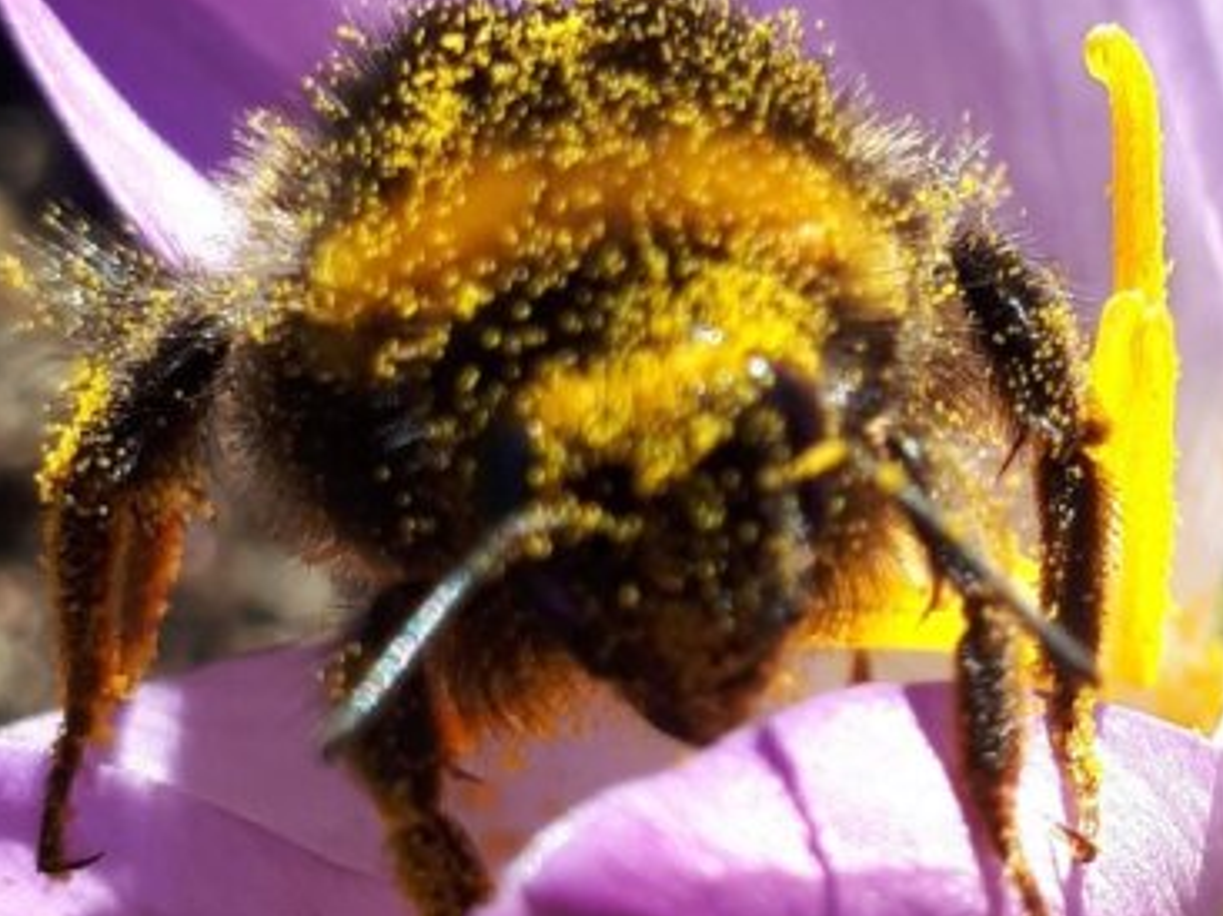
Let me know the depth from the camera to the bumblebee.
65 mm.

